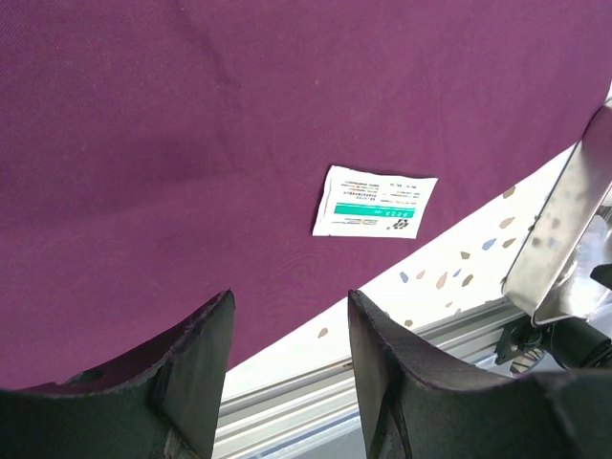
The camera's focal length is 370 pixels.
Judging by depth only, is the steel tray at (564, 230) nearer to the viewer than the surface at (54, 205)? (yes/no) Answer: No.
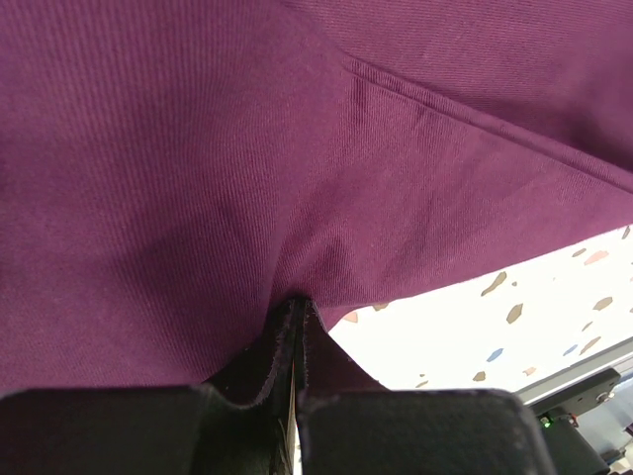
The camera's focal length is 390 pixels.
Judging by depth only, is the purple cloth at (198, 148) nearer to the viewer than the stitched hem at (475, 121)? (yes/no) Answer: Yes.
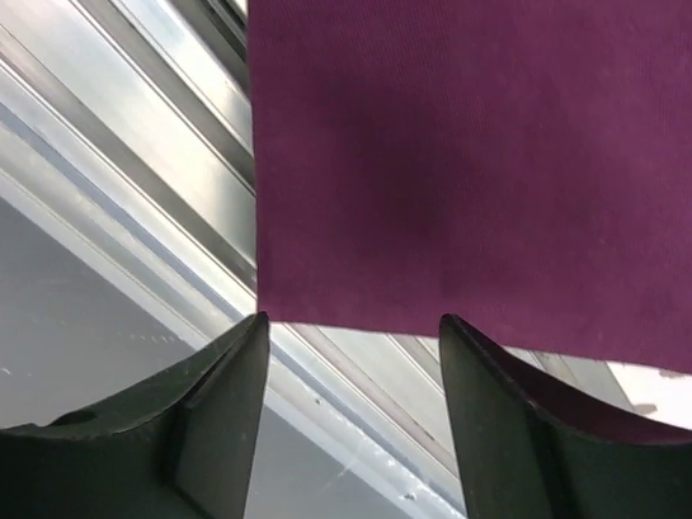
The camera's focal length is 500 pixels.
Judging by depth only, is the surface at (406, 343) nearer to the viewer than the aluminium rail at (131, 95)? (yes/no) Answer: No.
